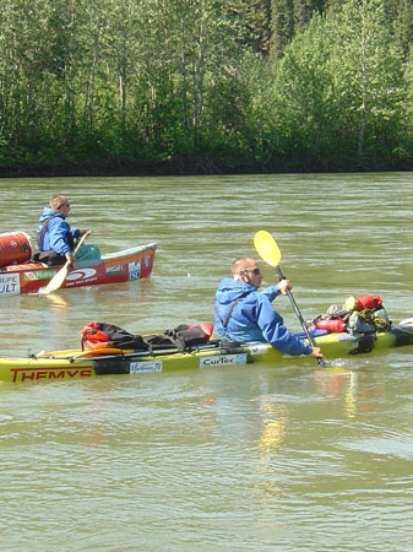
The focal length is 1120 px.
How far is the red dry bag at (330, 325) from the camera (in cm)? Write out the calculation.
Edges: (315, 326), (345, 325)
Real span ≈ 28.9 cm
Span in the image = sqrt((345 - 315)^2 + (326 - 325)^2) = 30 px
Depth = focal length * real span / span in the image = 1120 * 28.9 / 30 = 1078.9 cm
